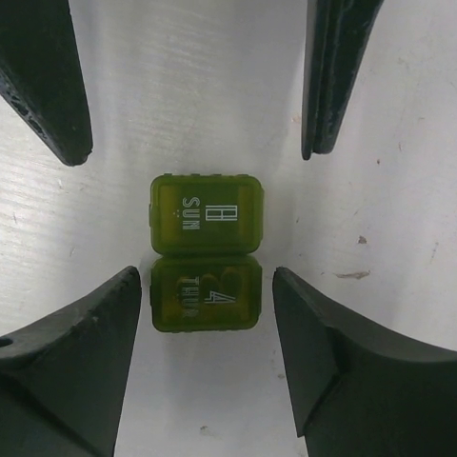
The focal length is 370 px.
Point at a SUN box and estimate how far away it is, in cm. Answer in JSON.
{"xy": [206, 214], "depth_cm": 13.4}
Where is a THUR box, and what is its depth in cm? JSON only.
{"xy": [206, 297], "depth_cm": 13.7}
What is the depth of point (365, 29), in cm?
7.3
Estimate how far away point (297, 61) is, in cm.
15.4
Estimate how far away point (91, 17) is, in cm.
14.3
